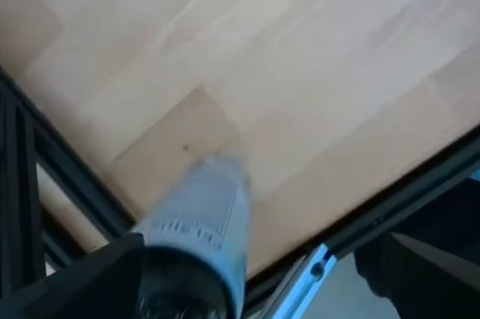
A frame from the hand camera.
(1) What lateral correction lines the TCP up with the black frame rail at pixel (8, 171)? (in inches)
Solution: Looks like 5.6 inches to the left.
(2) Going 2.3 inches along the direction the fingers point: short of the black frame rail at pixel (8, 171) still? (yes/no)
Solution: Yes.
